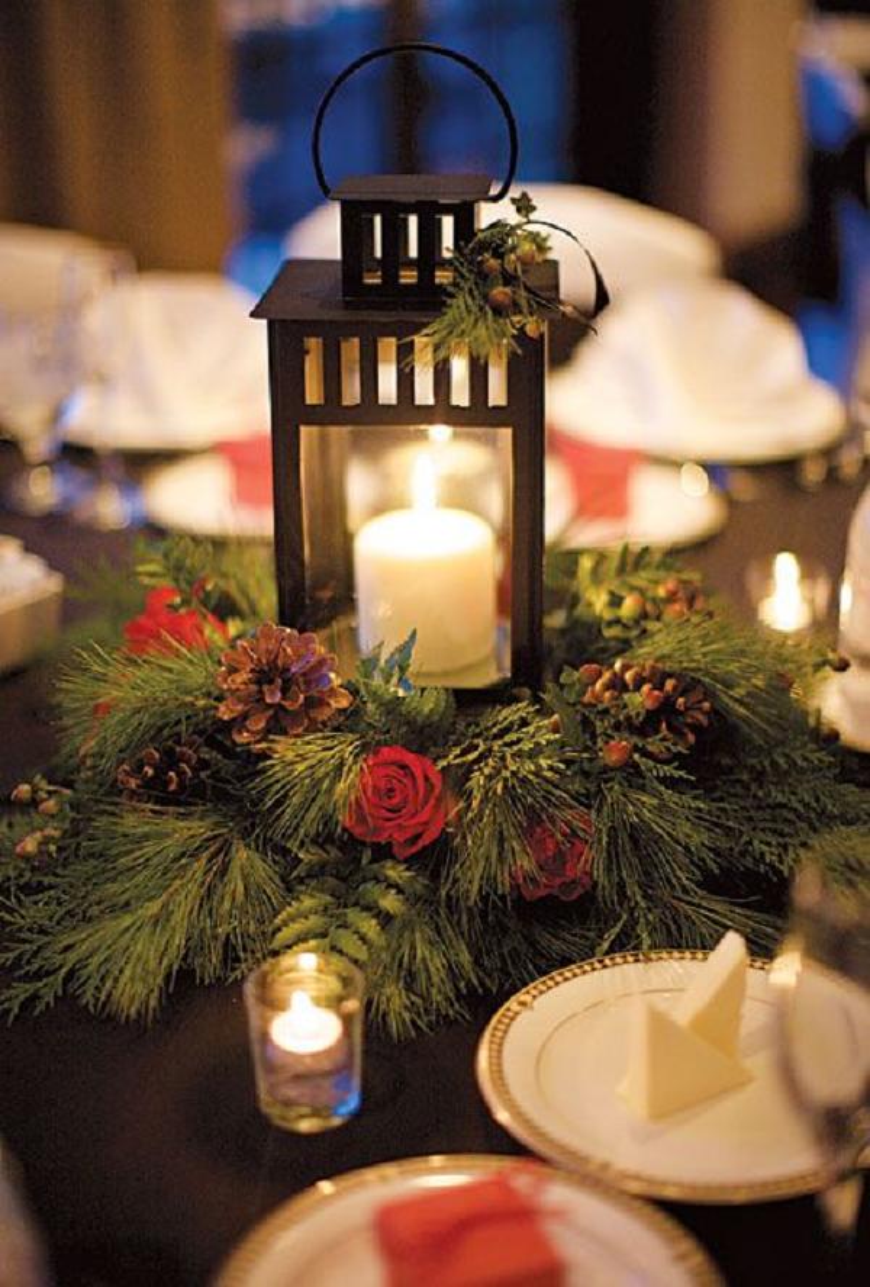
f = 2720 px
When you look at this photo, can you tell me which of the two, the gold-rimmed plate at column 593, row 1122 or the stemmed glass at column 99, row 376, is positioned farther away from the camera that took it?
The stemmed glass

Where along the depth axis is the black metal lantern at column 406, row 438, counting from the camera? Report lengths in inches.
56.6 in

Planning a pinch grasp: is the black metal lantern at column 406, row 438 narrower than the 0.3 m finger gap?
Yes

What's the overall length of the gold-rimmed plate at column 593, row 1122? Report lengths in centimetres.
16.3 cm

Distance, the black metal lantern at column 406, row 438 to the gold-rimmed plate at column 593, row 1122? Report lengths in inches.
15.7 in

